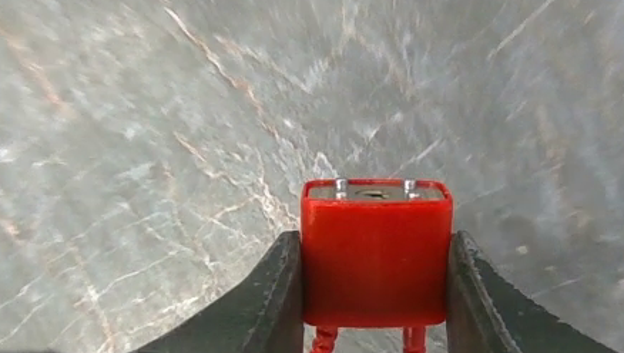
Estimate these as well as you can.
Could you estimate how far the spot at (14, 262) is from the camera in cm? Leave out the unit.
21.7
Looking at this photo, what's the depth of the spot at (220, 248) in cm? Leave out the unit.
21.2
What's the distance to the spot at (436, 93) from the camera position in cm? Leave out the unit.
20.4
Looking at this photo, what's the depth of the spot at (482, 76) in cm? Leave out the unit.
20.3
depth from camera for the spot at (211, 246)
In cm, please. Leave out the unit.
21.3
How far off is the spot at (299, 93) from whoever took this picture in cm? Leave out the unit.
20.7
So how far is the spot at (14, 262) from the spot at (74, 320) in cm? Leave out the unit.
2.8
